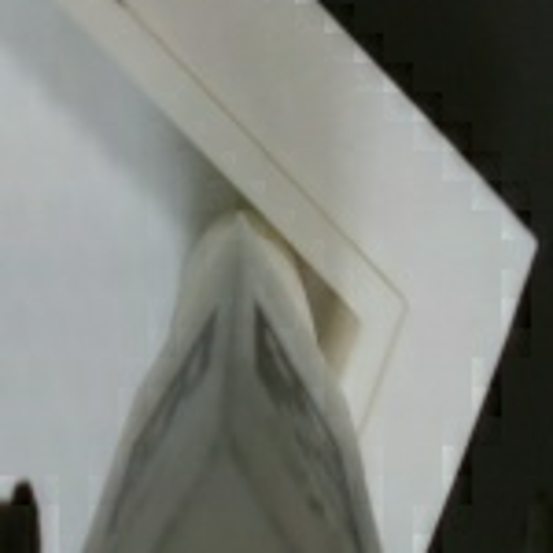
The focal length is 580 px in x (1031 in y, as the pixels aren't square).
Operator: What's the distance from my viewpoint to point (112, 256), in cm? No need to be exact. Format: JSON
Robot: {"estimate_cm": 14}
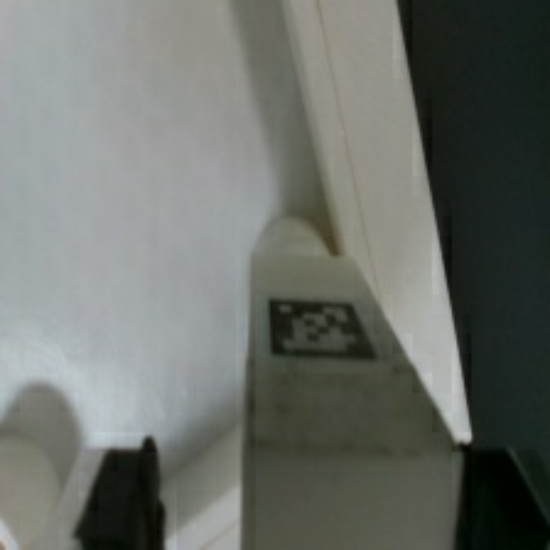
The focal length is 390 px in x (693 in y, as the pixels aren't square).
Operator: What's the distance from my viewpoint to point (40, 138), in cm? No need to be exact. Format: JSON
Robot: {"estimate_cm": 13}
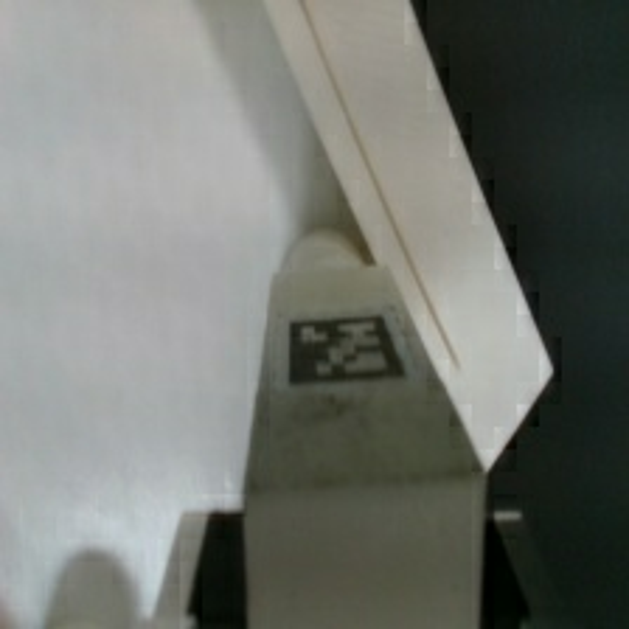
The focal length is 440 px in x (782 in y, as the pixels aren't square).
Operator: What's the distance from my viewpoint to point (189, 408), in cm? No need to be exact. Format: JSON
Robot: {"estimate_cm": 14}
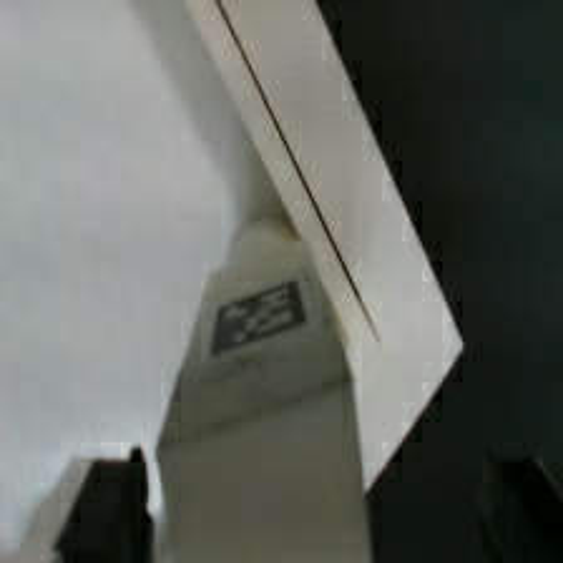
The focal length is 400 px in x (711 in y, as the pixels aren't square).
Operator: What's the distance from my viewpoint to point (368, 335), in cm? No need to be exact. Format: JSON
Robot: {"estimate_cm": 13}
